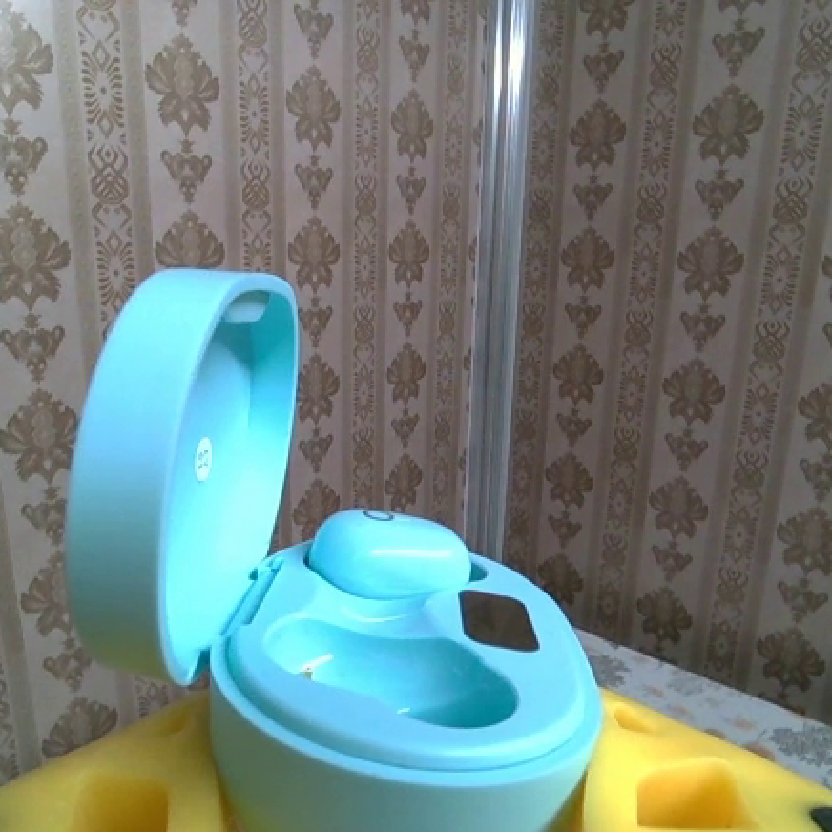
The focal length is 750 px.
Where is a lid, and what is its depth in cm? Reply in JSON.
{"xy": [191, 325], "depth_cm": 6.2}
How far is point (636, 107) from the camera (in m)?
0.79
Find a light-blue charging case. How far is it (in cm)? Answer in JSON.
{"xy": [403, 748], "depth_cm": 5.8}
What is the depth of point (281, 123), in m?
0.68
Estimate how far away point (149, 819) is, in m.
0.07
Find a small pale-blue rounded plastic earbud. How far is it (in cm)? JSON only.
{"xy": [376, 554], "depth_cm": 9.0}
